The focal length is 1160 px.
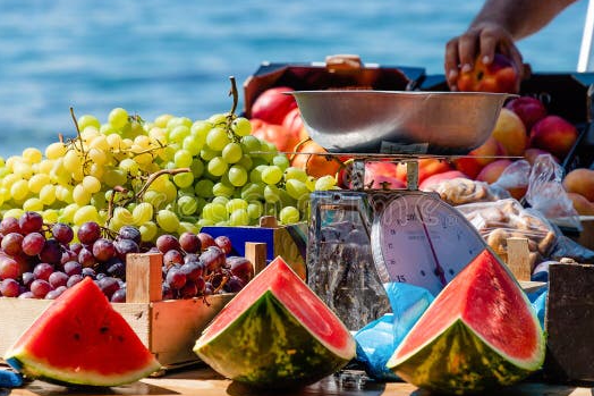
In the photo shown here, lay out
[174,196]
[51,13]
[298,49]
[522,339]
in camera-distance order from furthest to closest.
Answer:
[51,13] > [298,49] > [174,196] > [522,339]

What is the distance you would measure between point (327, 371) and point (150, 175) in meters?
0.94

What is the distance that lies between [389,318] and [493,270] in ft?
0.91

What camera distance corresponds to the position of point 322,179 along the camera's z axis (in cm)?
305

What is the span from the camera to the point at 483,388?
2.11 m

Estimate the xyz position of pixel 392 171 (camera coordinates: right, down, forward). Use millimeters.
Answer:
(293, -80, 3555)

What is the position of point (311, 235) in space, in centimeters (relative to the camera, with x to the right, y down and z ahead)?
(3, 8, 248)

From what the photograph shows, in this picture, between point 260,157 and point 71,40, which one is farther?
point 71,40

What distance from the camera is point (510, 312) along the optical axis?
85.5 inches

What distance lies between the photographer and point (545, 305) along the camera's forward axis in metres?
2.30

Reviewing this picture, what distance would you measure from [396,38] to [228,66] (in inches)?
225

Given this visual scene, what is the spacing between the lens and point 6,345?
245 cm

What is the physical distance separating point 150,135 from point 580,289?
1.34 meters

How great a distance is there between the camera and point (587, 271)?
2.21 m

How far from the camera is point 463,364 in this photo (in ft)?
6.79

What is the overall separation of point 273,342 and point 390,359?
0.76 ft

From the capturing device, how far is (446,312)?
6.90ft

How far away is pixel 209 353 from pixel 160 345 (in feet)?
0.85

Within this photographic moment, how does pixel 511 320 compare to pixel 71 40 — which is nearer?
pixel 511 320

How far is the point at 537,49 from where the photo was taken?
26.8 m

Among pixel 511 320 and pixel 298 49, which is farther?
pixel 298 49

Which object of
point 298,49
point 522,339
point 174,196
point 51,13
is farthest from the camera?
point 51,13

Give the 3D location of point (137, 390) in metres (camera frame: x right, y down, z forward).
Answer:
(-0.31, 0.38, 2.26)
